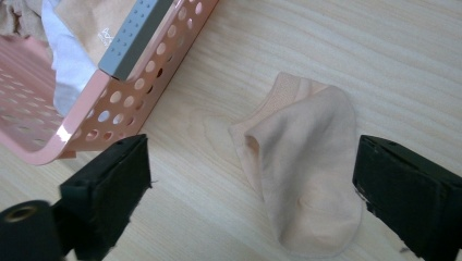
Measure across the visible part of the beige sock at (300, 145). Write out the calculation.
Physical size ~ 12.8 cm
Endpoints: (273, 88), (348, 243)
Apparent size = sqrt((348 - 273)**2 + (243 - 88)**2) = 172 px
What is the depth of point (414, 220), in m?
0.07
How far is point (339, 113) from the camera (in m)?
0.17
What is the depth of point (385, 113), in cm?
17.4
